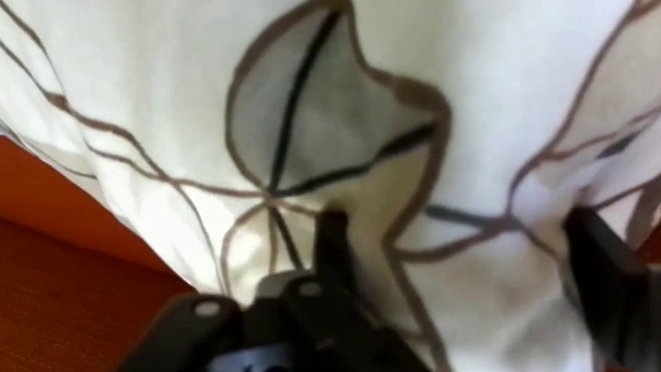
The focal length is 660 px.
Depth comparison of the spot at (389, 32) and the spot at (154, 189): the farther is the spot at (154, 189).
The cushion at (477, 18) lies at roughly 116 millimetres from the camera.
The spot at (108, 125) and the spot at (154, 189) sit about 23 millimetres from each other.
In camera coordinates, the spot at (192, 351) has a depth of 104 millimetres.
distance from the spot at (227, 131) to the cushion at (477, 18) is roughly 71 millimetres
